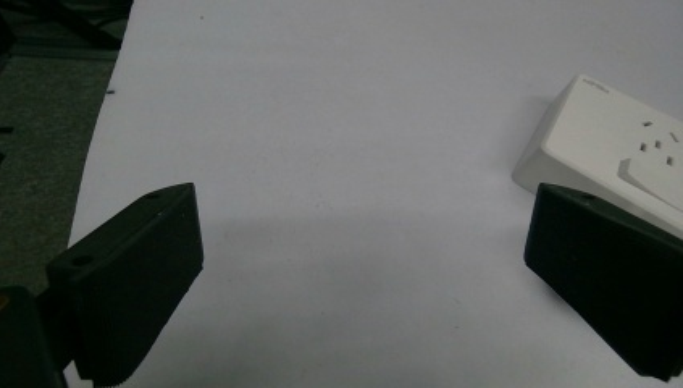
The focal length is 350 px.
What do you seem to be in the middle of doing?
Possibly reaching toward a white socket box
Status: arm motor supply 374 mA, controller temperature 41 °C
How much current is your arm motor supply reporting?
My arm motor supply is reporting 374 mA.
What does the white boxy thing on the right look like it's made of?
Hard plastic
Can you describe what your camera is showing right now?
Two dark gripper fingers are open above a plain white surface, with a white electrical socket box at the right edge and dark floor at the upper left.
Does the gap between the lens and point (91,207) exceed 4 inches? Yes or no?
Yes
